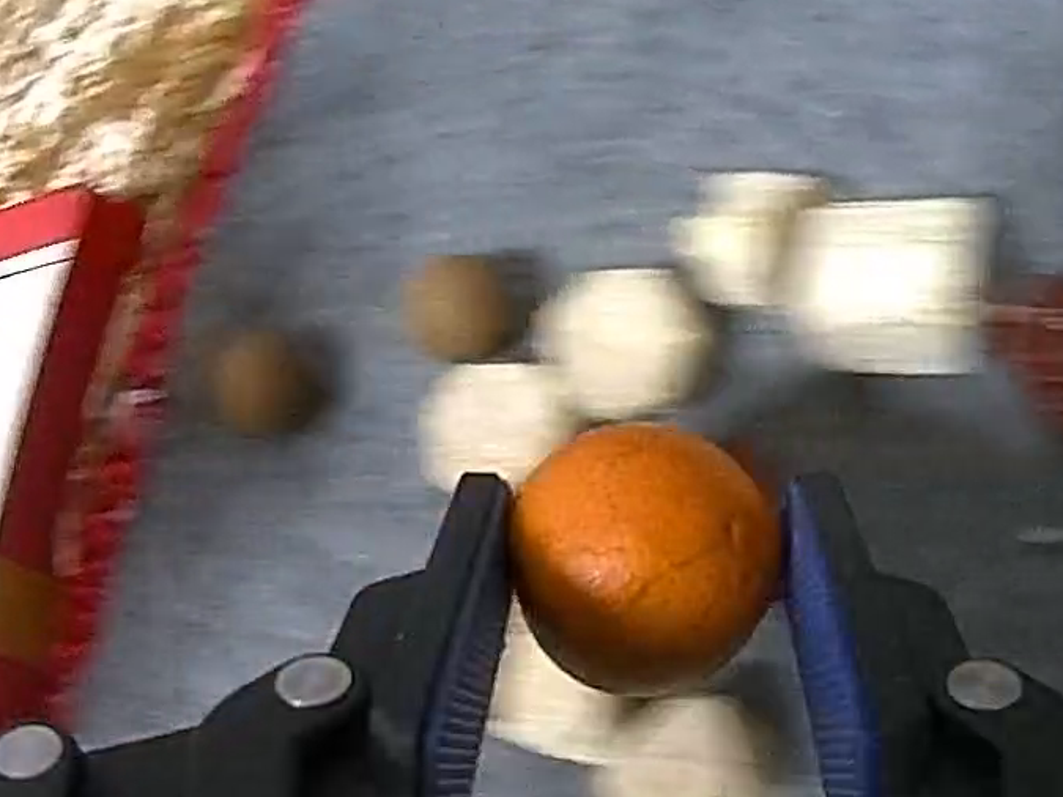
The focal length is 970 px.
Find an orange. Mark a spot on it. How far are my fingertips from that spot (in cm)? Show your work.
Where the fingertips would meet: at (652, 531), depth: about 12.9 cm
Orange: at (648, 547), depth: about 10.2 cm
Ahead = object depth - fingertip depth = 10.2 - 12.9 = -2.7 cm
Right of the fingertips: about -0.1 cm
Down from the fingertips: about -0.6 cm
Distance = sqrt(ahead^2 + right^2 + down^2) = sqrt((-2.7)^2 + (-0.1)^2 + (-0.6)^2) = 2.8 cm
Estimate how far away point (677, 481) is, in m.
0.106
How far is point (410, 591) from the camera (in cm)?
9.3
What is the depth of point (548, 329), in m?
0.179
